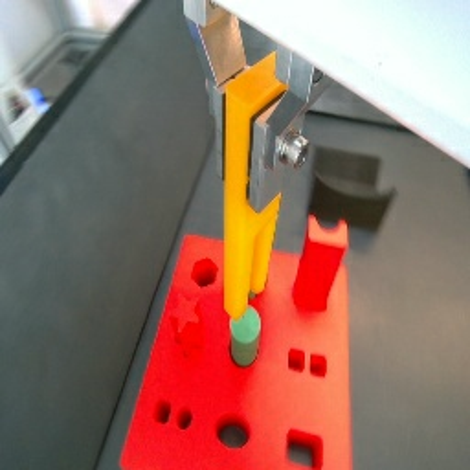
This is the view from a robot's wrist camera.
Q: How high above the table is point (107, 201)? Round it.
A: 4 in
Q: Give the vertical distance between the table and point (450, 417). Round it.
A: 0 in
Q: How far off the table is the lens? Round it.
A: 15 in
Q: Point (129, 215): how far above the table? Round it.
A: 3 in
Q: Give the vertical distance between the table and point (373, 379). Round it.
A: 0 in
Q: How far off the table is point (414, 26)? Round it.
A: 14 in
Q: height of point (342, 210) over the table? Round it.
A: 1 in
